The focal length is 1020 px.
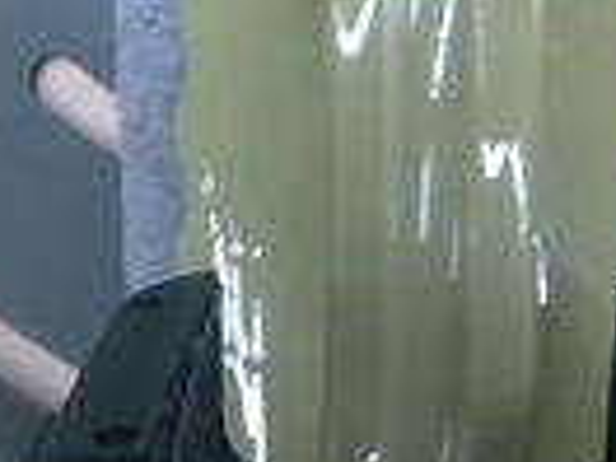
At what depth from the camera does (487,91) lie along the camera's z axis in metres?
0.09

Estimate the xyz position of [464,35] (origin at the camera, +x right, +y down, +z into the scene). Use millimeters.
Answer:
(14, -18, 93)

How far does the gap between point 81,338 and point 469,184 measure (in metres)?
0.09

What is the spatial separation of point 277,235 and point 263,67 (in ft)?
0.05

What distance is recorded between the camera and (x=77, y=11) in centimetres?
15.9

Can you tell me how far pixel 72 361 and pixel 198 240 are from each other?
0.07m

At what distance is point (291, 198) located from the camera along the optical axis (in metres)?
0.10

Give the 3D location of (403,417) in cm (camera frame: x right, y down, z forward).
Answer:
(0.9, 1.8, 9.8)

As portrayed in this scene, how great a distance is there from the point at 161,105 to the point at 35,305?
41mm

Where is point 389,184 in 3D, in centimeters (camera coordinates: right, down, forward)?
(0.8, -0.4, 9.4)

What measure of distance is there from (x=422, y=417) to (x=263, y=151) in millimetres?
30

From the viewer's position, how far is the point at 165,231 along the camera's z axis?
134 millimetres

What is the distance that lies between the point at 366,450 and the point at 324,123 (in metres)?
0.04

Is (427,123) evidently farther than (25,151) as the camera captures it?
No

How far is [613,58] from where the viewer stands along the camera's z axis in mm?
98

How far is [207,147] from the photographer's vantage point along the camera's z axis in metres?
0.10

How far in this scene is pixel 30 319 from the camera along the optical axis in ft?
0.53

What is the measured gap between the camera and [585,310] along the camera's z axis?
9.9 centimetres

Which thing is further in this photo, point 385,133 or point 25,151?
point 25,151

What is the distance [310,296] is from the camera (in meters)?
0.10

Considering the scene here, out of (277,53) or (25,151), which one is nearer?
(277,53)
